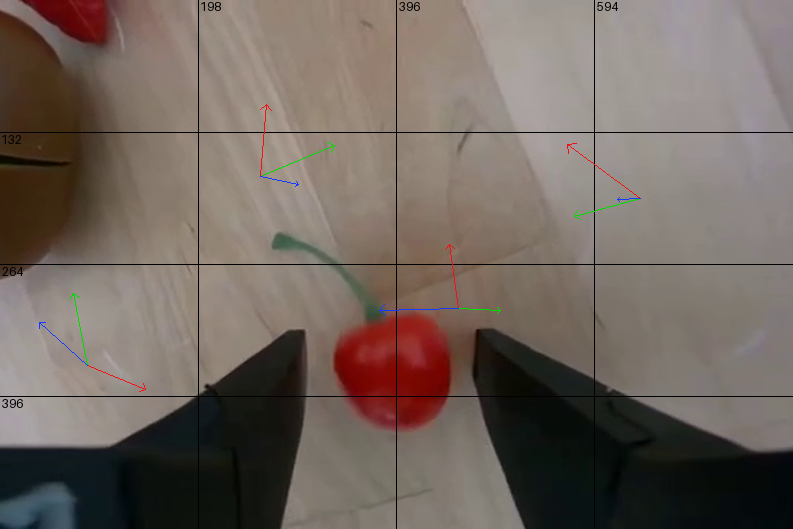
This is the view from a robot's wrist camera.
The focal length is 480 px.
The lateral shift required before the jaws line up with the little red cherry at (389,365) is 0.001 meters to the left.
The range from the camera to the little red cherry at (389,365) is 0.100 meters.
